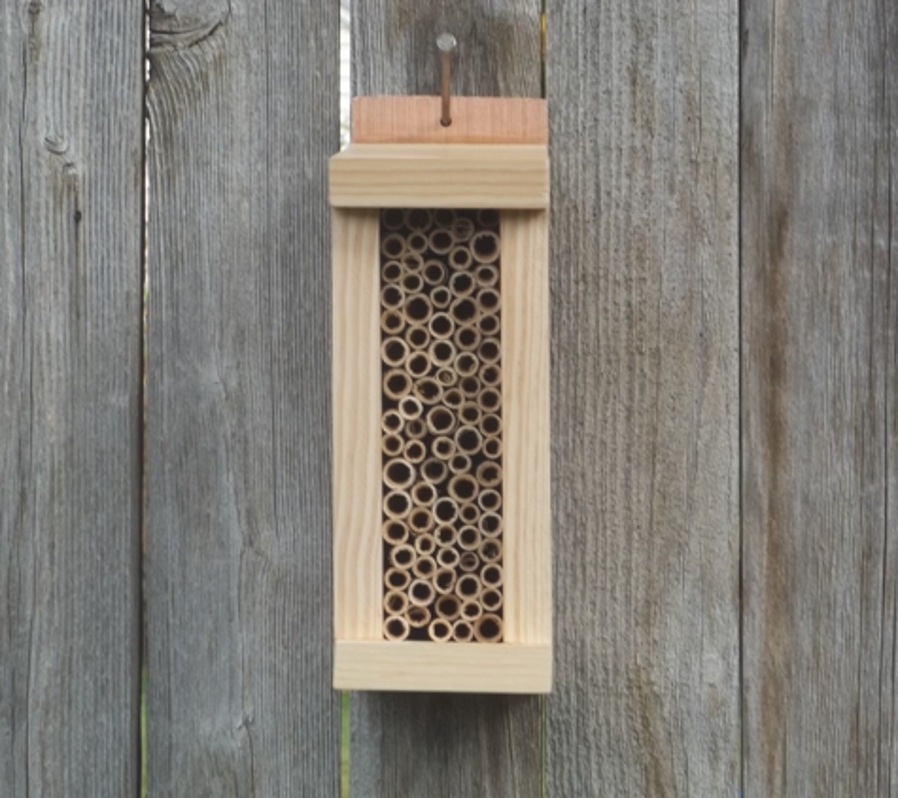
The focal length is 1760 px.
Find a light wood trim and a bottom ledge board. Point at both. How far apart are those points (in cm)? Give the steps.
Light wood trim: pixel (528, 428), depth ≈ 100.5 cm
Bottom ledge board: pixel (443, 666), depth ≈ 99.5 cm
Difference in the image plane ≈ 14.3 cm
Depth difference = 100.5 - 99.5 = 1.0 cm
Total distance = √(difference in the image plane² + depth difference²) = √(14.3² + 1.0²) = 14.3 cm
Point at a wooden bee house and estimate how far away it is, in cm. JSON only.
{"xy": [445, 398], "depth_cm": 101.8}
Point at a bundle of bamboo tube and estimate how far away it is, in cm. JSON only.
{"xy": [441, 424], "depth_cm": 102.2}
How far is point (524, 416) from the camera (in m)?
1.005
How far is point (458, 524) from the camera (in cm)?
102.1
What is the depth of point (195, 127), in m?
1.141
